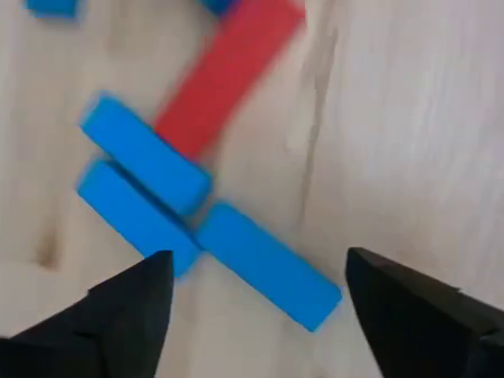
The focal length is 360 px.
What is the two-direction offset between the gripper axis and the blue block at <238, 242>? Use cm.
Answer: You'd move 0.5 cm to the left and 2.2 cm down.
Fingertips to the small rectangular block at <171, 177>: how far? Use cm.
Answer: About 8.7 cm straight-line.
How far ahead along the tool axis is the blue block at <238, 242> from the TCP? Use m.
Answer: 0.059 m from the fingertips.
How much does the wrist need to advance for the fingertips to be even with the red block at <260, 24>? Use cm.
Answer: 8.5 cm in the pointing direction.
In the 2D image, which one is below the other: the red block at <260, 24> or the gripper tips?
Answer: The gripper tips appear below the red block at <260, 24> in the 2D image.
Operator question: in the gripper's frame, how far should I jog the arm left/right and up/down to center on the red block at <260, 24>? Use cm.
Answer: The in-plane displacement from the gripper axis to the red block at <260, 24> amounts to 0.5 cm to the right and 7.5 cm up.
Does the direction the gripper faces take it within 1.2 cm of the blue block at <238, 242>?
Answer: No
